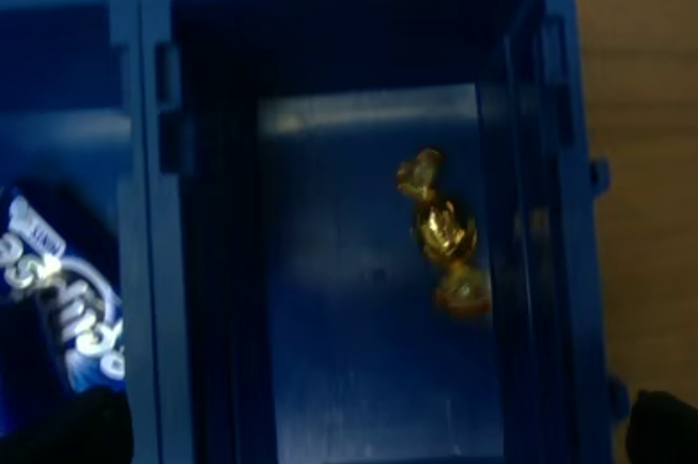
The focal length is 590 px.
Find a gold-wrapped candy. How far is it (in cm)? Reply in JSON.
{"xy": [443, 222], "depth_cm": 20.4}
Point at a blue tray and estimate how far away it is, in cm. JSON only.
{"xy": [229, 100], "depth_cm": 17.8}
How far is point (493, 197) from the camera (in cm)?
19.9
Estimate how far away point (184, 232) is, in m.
0.133
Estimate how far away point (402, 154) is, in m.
0.215
